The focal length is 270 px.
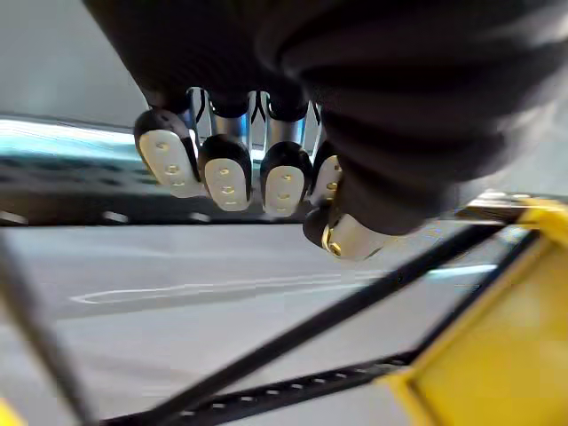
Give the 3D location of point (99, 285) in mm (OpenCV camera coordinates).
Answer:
(-169, 57, 237)

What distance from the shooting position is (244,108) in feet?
0.33

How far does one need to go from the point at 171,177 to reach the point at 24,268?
183 mm

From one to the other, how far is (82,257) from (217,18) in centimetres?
22.5

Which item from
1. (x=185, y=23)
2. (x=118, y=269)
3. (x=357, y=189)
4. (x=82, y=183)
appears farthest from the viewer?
(x=118, y=269)

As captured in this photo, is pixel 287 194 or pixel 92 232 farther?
pixel 92 232

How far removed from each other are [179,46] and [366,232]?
71 mm

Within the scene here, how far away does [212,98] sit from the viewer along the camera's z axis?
0.288 feet

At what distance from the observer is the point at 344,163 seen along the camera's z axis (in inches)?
2.91

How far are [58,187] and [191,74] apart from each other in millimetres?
151

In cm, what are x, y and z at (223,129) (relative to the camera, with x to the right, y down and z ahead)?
(-2.7, -3.7, 10.6)

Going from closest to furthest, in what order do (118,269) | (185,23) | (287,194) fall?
(185,23), (287,194), (118,269)

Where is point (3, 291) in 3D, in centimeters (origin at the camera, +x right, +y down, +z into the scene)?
(-22.1, 5.4, 20.2)

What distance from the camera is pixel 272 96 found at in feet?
0.26

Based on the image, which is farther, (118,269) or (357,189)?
(118,269)

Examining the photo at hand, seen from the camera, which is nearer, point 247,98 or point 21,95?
point 247,98

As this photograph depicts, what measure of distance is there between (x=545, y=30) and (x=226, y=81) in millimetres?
63

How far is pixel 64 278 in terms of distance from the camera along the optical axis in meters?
0.22

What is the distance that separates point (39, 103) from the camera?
0.888 feet

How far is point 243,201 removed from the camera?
11.9 cm

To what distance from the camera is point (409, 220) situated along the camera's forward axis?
0.07 meters

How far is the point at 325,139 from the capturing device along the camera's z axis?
0.305 ft
